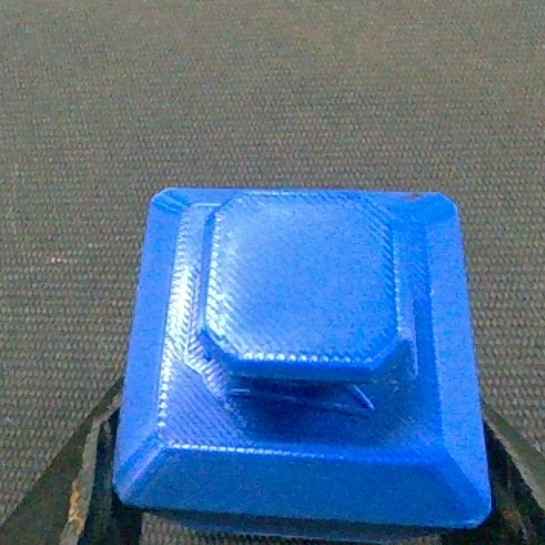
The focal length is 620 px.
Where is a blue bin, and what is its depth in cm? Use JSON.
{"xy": [301, 401], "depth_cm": 6.7}
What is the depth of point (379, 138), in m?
0.182
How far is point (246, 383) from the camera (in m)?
0.068
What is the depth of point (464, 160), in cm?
17.7
